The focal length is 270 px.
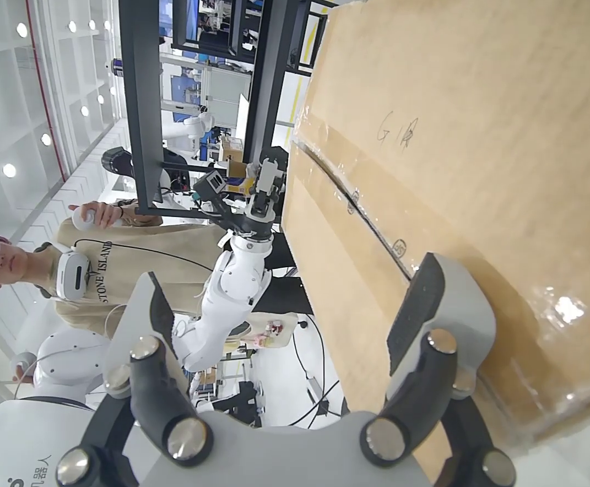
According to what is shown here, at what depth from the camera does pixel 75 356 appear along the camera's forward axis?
463mm

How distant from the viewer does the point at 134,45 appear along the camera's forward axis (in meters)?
0.530

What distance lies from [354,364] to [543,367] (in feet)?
0.364

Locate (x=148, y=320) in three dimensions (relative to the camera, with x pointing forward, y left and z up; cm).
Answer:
(8.8, 4.9, -2.6)

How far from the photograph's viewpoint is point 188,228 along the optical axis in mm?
1048

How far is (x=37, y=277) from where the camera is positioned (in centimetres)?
77.1

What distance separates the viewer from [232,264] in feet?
1.657

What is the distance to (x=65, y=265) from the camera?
2.537ft

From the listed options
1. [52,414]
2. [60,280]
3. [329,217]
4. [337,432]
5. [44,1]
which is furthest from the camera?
[44,1]

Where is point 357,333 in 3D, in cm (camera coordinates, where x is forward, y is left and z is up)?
(16.9, -3.9, -5.9)

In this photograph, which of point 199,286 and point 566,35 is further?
point 199,286

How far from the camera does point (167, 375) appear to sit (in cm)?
7.2

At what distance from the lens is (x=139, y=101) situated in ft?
1.959

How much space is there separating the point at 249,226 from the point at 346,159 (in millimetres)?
311

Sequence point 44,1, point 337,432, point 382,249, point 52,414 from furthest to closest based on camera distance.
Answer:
point 44,1 → point 52,414 → point 382,249 → point 337,432

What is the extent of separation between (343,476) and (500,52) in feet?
0.445

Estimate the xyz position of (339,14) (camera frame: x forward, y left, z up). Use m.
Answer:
(0.206, -0.035, 0.186)

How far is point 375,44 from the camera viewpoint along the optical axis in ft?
0.521

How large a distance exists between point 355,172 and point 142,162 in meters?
0.661

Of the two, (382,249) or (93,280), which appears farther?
(93,280)

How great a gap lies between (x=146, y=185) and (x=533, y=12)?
0.785 metres

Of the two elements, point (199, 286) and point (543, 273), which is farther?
point (199, 286)

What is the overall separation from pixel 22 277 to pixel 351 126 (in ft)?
3.342
